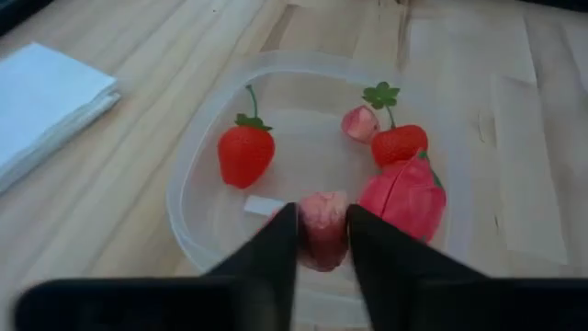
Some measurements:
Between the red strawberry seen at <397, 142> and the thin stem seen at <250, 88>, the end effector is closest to the red strawberry.
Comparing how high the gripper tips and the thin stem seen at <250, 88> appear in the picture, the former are lower.
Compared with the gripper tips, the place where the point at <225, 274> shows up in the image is lower.
